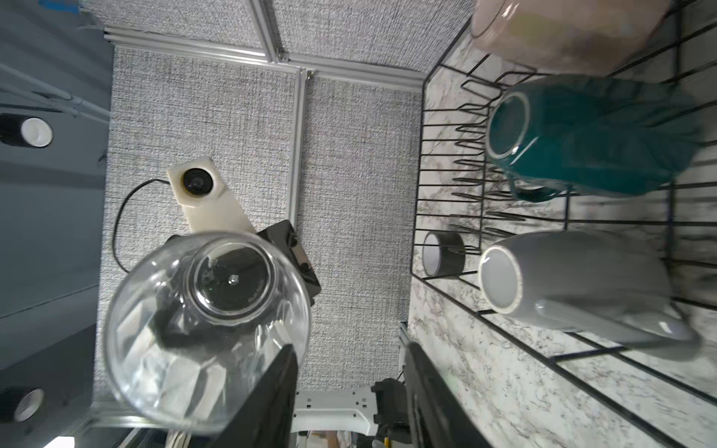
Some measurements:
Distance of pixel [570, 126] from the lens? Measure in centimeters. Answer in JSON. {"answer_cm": 17.1}
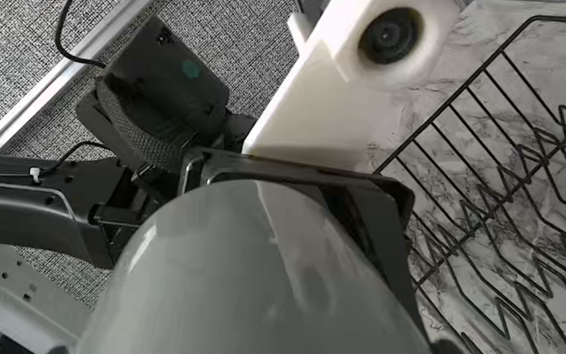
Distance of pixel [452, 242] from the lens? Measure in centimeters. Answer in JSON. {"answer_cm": 49.7}
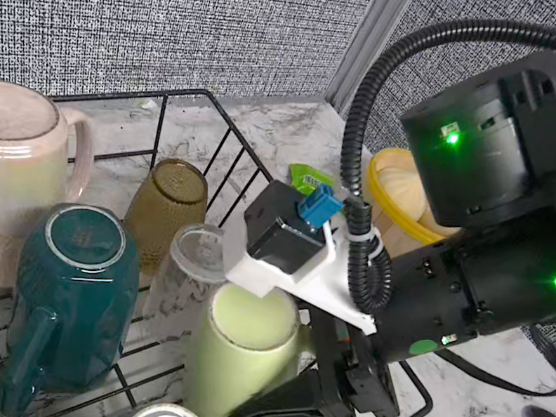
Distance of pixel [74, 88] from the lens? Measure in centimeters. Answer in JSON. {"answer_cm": 57.2}
